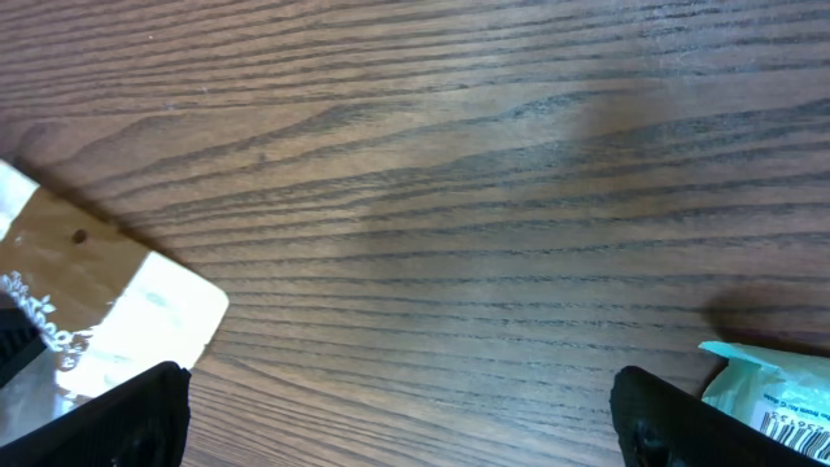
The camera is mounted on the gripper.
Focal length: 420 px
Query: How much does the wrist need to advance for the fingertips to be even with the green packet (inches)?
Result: Something like 0.4 in.
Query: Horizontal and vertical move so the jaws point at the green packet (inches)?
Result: About 3.7 in to the right and 0.4 in down.
